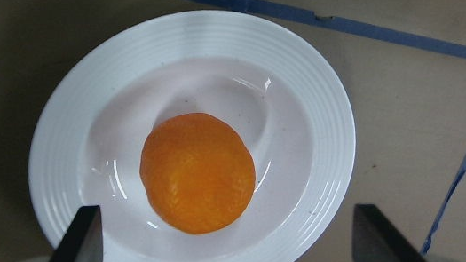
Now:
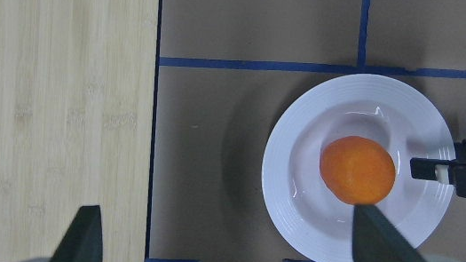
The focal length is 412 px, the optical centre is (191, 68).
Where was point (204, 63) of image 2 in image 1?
out of view
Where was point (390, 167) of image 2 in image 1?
[248, 180]
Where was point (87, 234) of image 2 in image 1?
on the gripper
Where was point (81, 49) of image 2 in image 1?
out of view
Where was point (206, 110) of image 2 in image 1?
out of view
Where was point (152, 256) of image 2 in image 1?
out of view
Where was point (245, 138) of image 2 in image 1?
[22, 93]
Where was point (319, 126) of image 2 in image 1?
[151, 90]
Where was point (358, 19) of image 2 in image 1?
out of view
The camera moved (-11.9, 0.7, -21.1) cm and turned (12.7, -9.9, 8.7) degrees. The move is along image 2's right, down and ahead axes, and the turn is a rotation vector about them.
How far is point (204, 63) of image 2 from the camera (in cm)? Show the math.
Same point in image 1: out of view, so can't triangulate
Estimated depth ≈ 47.7 cm
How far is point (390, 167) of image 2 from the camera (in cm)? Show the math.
Same point in image 1: (248, 180)
Lens distortion: small
Corrected for the turn = (248, 180) rotated by (-12.7, 9.9, -8.7) degrees = (359, 276)
Disparity in y = 276 − 167 = 109 px
Pixels from centre = 276 − 68 = 208 px
Depth = (focal length × move down − pixels from centre × move ahead) ÷ disparity = (412 × 0.7 − 208 × (-21.1)) ÷ 109 = (288.4 − (-4388.8)) ÷ 109 = 4677.2 ÷ 109 = 42.9 cm
